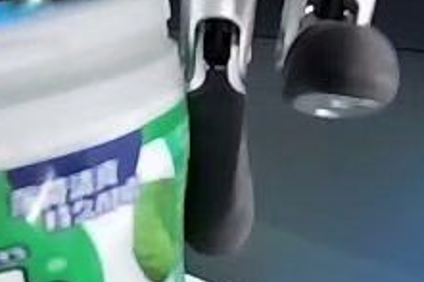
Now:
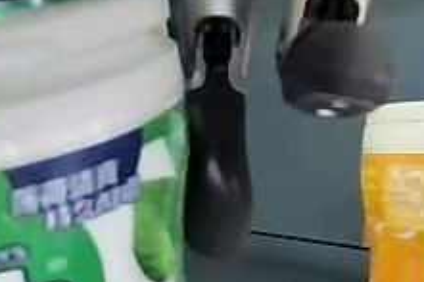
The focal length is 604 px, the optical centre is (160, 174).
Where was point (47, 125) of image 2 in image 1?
moved
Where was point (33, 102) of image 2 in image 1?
moved
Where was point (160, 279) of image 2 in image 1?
on the gripper
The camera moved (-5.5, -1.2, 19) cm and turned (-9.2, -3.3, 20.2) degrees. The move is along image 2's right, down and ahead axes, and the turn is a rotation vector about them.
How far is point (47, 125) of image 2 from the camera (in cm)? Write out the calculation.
Same point in image 1: it moved, so can't triangulate
Depth ≈ 8.3 cm
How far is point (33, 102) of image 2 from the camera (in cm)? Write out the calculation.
Same point in image 1: it moved, so can't triangulate
Depth ≈ 8.2 cm
